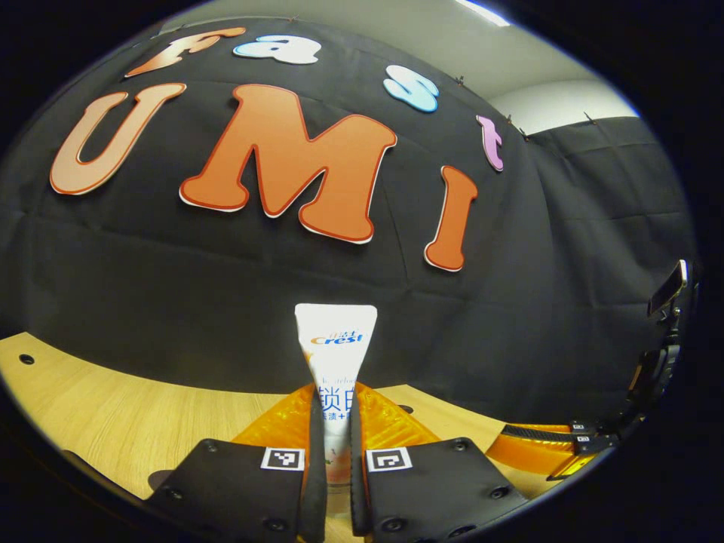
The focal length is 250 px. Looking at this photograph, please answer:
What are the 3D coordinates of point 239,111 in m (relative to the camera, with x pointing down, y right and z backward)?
(-0.350, -0.218, -0.316)

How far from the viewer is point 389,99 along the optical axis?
0.474 meters

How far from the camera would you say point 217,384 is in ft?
1.247

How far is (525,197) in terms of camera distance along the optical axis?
30.12 inches

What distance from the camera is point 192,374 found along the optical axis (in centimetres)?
34.8

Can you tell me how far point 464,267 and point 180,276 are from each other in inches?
27.22

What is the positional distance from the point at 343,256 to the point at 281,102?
15.46 inches

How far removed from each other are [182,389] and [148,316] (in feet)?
0.647

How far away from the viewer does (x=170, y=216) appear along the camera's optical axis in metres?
0.300

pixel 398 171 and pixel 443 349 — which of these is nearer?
pixel 398 171

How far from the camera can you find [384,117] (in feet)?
1.555

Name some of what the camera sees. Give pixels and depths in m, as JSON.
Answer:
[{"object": "toothpaste", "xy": [335, 354], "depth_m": 0.113}]

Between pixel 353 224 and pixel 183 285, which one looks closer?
pixel 183 285

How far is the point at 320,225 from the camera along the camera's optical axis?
1.448 feet

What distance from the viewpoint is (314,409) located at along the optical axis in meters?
0.094

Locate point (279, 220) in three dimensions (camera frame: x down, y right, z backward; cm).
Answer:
(-10.5, -14.6, -40.4)

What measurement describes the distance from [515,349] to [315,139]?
2.982 ft

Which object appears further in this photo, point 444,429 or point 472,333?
point 472,333
